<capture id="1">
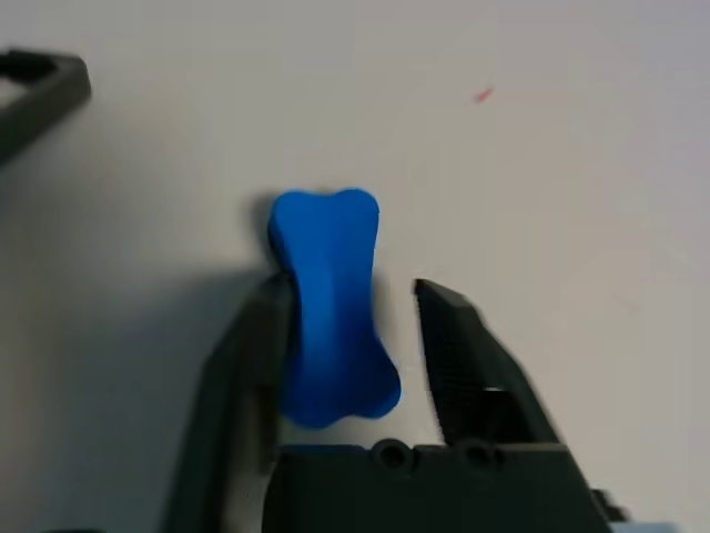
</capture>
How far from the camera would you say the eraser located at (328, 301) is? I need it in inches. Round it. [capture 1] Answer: 4 inches, roughly.
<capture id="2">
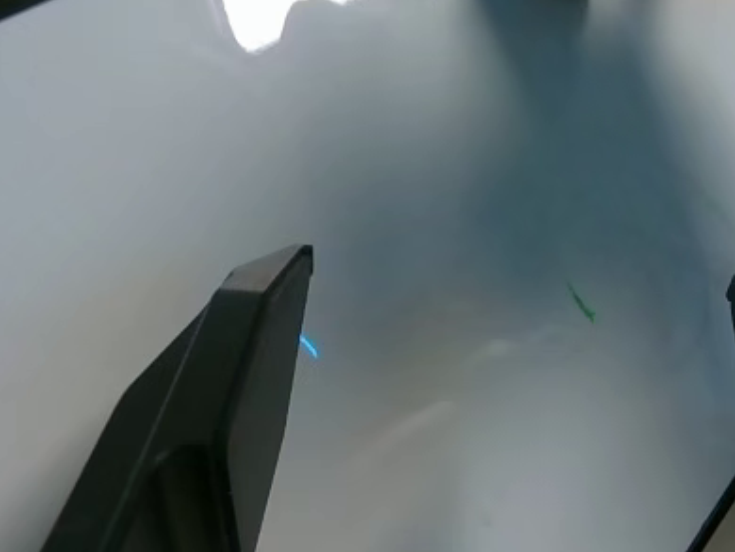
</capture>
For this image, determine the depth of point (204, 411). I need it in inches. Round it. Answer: 3 inches from the camera.
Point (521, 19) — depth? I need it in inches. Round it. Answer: 9 inches, roughly.
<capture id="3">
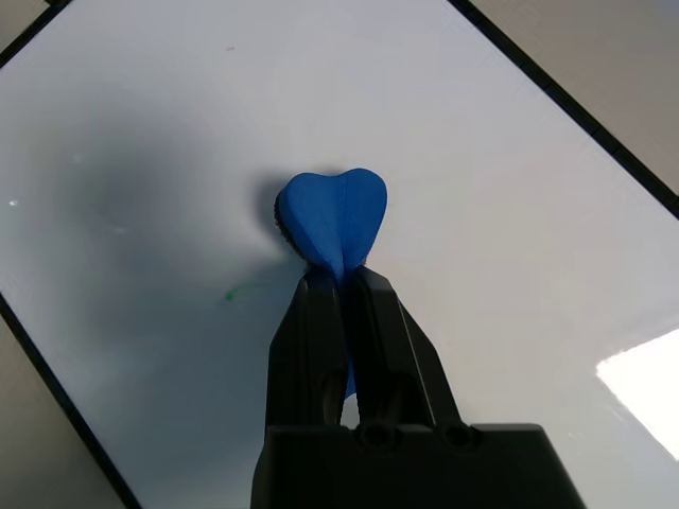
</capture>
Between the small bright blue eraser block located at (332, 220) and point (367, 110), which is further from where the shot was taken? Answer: Farther: point (367, 110)
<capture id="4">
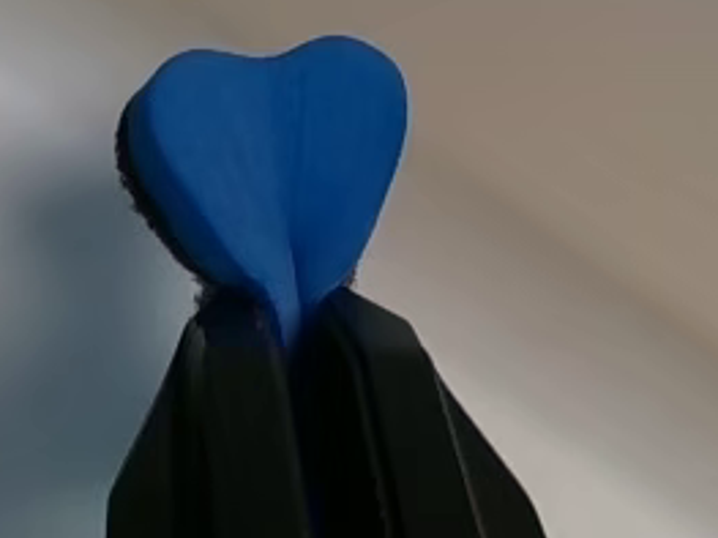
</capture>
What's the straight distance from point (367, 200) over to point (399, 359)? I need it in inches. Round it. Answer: It's about 1 inch.
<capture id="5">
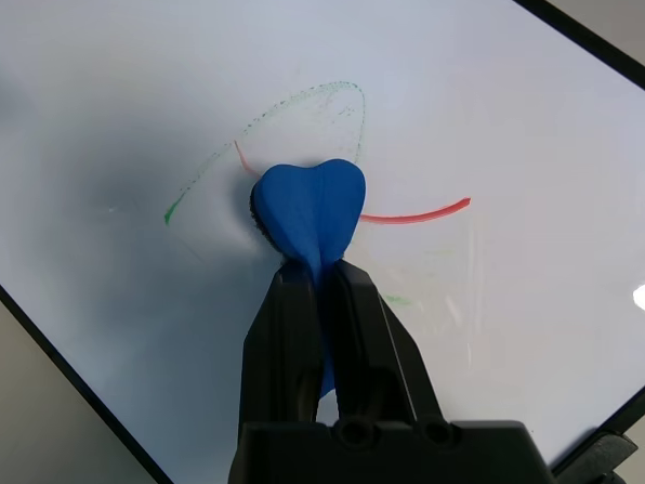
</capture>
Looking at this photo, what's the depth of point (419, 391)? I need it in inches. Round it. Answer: Somewhere near 3 inches.
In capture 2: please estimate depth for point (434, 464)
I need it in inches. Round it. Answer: Looks like 8 inches.
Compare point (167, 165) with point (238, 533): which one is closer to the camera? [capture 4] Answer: That's point (238, 533).
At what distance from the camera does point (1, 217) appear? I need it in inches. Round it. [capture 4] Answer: The depth is 8 inches.
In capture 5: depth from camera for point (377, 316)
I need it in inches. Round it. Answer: Depth: 4 inches.
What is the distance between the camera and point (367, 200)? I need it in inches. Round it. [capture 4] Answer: The depth is 5 inches.
